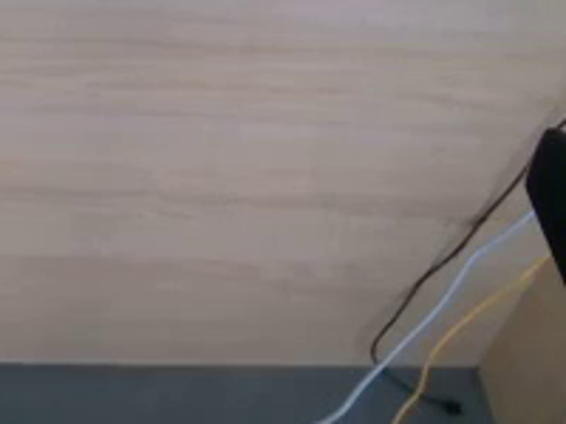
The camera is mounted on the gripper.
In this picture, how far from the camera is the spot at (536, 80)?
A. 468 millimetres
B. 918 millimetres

B.

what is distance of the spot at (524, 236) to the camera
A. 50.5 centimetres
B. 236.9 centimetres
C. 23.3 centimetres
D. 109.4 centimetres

D.

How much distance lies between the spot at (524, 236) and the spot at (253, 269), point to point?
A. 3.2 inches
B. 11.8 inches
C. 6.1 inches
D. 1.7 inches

B.

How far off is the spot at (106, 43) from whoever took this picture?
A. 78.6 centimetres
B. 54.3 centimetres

A.

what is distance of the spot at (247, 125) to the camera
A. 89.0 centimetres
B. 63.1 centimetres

A.

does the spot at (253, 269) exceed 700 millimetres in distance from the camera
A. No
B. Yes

B.

